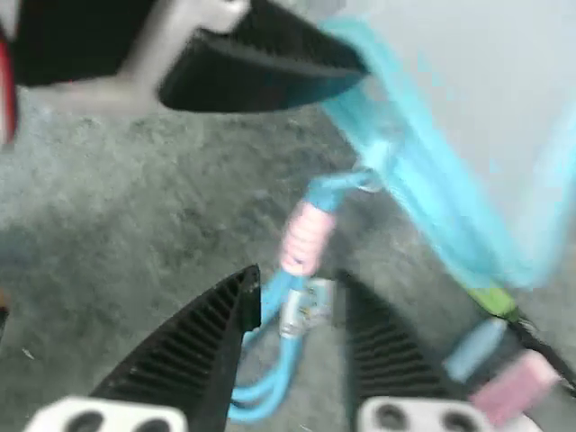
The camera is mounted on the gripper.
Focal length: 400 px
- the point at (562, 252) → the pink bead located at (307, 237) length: 15 cm
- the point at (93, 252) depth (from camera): 23 cm
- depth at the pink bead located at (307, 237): 21 cm
